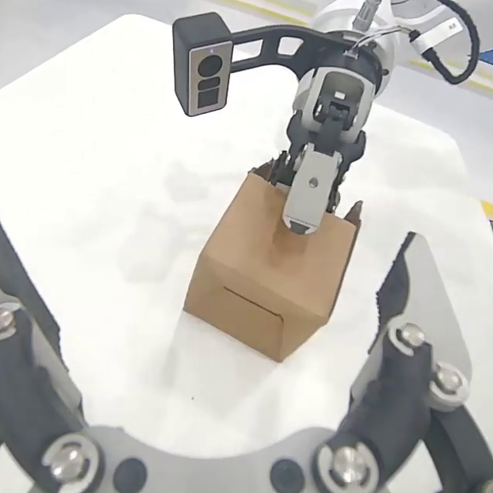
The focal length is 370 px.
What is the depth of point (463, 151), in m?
1.881
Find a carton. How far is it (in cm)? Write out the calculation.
Pixel: (274, 267)
Endpoints: (209, 238), (335, 301)
Span in the image = sqrt((335 - 209)**2 + (301 - 238)**2) = 141 px
True span ~ 8.3 cm
Distance from the camera = focal length * true span / span in the image = 370 * 8.3 / 141 = 21.8 cm
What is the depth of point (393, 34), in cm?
24.7
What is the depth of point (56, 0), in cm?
214.6
